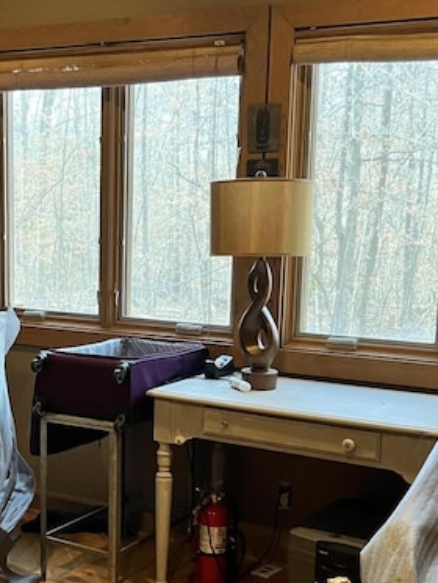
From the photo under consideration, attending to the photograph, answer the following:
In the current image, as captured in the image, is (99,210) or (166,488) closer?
(166,488)

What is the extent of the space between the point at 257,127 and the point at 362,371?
38.9 inches

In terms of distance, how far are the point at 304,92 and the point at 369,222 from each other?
21.2 inches

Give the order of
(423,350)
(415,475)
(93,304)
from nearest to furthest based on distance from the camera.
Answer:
(415,475) < (423,350) < (93,304)

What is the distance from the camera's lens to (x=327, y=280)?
381 centimetres

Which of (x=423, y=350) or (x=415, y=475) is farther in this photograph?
(x=423, y=350)

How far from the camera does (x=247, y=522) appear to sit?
3908 mm

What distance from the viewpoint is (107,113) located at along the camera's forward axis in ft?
13.7

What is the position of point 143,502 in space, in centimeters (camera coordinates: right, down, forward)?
(-32, 90, 414)

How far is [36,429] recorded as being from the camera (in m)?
3.86

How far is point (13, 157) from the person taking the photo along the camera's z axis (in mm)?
4438

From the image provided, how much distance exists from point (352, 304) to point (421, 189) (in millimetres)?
480

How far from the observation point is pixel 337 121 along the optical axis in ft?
12.3

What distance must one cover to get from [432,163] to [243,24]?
2.90 feet

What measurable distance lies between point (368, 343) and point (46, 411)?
122cm

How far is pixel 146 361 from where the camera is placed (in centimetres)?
350

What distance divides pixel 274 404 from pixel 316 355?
1.68ft

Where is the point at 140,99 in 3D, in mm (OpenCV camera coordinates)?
(-329, -785, 4130)

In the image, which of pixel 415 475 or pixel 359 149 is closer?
pixel 415 475

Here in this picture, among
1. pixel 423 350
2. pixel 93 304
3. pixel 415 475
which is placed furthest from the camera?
pixel 93 304

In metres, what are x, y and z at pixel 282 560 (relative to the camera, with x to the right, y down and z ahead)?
(0.25, 1.06, 3.86)

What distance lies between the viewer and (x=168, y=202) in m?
4.11

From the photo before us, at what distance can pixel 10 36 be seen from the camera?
4284mm
